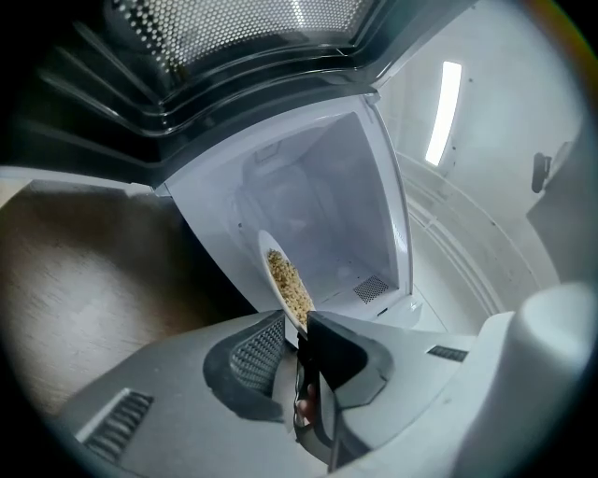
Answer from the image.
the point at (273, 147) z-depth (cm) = 23.9
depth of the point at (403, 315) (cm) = 21.0
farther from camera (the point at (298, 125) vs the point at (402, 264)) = point at (402, 264)
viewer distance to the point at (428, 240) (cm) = 202.3
